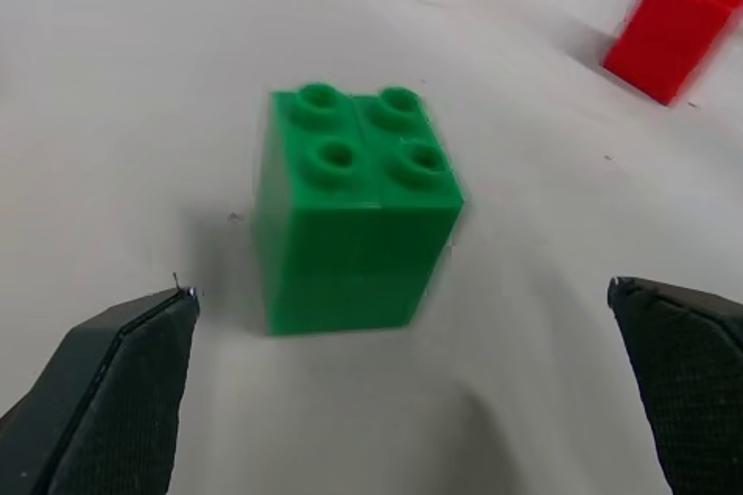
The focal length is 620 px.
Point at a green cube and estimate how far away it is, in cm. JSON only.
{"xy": [355, 209], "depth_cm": 10.3}
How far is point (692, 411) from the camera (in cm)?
7.8
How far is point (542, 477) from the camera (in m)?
0.114
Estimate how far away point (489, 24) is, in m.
0.238
